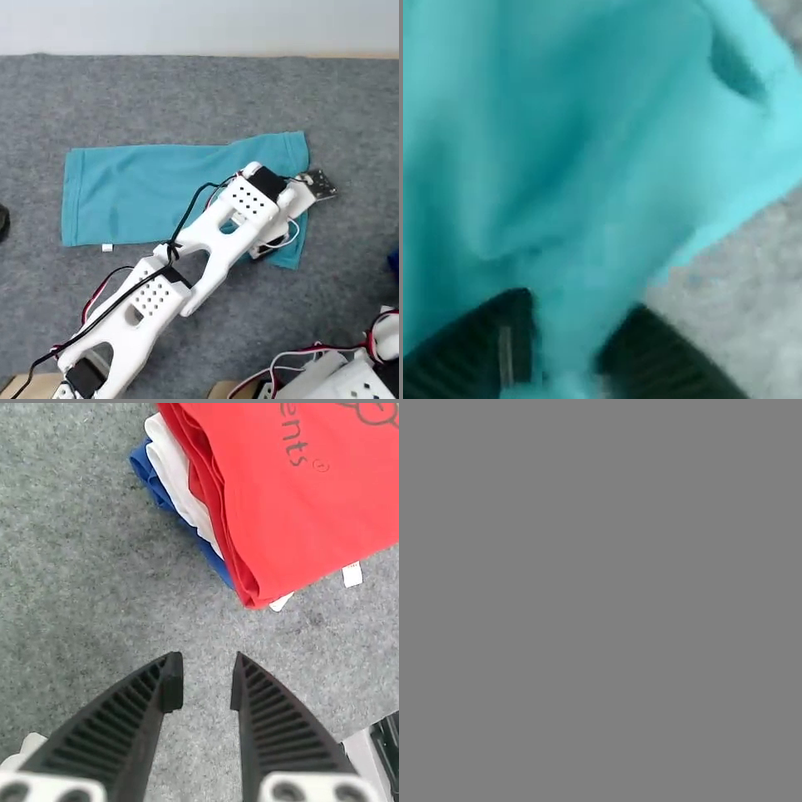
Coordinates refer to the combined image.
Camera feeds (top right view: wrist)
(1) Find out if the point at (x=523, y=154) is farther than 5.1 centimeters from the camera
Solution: yes
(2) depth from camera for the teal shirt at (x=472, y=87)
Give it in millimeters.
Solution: Depth: 102 millimeters.
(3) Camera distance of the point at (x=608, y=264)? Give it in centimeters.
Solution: About 11 centimeters from the camera.
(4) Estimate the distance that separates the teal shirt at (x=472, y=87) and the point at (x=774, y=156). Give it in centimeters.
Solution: Around 5 centimeters, point to point.
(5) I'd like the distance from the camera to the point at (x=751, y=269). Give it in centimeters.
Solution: About 12 centimeters.
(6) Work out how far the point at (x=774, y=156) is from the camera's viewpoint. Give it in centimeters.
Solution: The depth is 11 centimeters.
